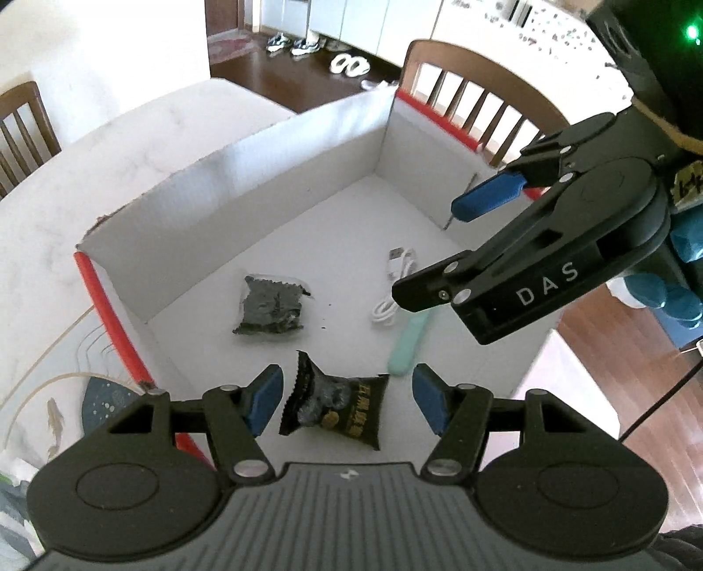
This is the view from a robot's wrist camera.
Question: How far away does the spot at 577,391 sit from the point where this was shot?
Answer: Its depth is about 262 mm.

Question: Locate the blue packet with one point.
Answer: There isn't a blue packet in this view.

Question: Locate a white box and estimate the distance from the camera (mm).
Answer: 308,163, 248 mm

